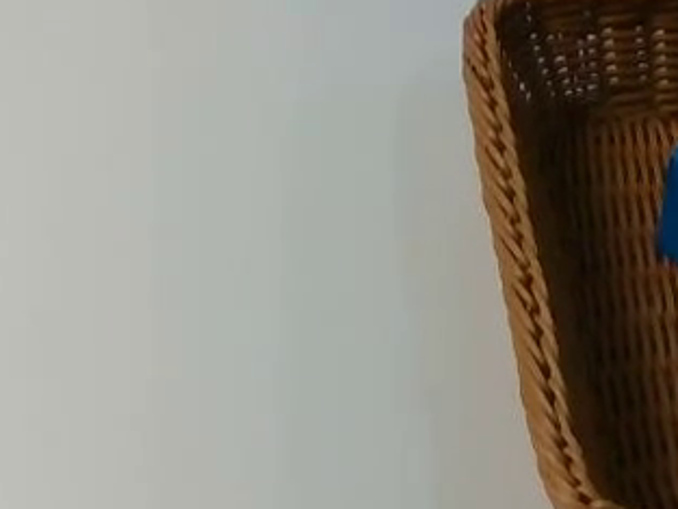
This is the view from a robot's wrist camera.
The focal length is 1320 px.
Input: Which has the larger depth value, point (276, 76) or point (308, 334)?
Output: point (276, 76)
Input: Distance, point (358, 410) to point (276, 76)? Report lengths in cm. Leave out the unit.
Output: 21.7
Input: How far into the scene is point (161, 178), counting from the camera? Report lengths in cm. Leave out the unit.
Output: 61.9
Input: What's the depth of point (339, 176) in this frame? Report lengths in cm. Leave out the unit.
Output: 61.1
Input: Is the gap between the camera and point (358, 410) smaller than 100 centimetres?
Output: yep
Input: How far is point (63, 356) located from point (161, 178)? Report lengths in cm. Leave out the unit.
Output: 11.0
